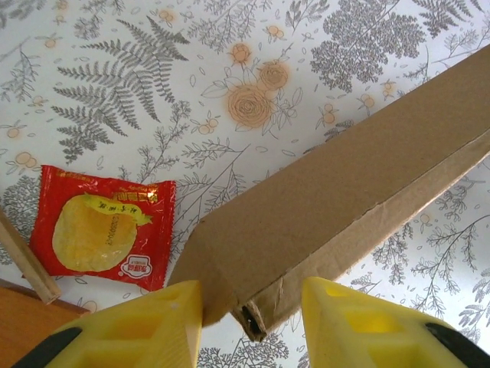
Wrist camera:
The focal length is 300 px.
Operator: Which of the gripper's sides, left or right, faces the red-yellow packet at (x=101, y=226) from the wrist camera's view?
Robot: Left.
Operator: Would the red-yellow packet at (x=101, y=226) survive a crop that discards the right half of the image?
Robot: Yes.
